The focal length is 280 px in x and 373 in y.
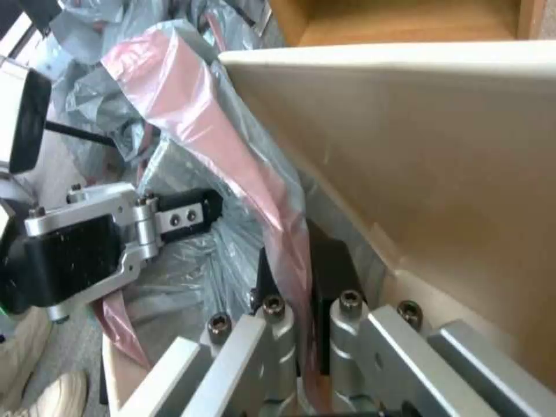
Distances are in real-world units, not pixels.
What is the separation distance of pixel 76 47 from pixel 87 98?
0.206 metres

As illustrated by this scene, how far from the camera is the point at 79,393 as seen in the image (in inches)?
24.90

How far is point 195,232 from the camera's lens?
0.176 metres

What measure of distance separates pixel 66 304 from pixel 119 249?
0.095 ft

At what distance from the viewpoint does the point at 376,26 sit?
52.8cm

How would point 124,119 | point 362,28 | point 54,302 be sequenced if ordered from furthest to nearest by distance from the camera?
point 124,119 > point 362,28 > point 54,302

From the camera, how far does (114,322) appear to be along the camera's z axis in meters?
0.143

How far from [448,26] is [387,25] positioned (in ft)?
0.341

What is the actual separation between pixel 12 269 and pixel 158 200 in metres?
0.070

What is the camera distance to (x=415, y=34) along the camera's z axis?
0.479m

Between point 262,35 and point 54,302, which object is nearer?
point 54,302

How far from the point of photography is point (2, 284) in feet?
0.436

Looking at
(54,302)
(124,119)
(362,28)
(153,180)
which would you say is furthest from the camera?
(124,119)

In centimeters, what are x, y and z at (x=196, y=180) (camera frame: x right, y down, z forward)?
(-5.2, -1.4, 17.8)

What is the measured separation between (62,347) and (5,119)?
0.816 m

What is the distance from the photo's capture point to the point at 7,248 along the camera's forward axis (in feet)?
0.426

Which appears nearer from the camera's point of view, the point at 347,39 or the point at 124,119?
the point at 347,39

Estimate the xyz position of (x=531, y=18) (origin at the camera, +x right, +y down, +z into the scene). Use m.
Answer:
(0.342, -0.194, 0.379)

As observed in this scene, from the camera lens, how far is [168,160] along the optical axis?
0.556ft

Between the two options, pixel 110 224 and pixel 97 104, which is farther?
pixel 97 104

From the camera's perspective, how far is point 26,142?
14.0cm

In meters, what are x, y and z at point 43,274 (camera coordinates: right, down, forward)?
(-0.103, 0.021, 0.121)

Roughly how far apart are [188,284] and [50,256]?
0.073 metres
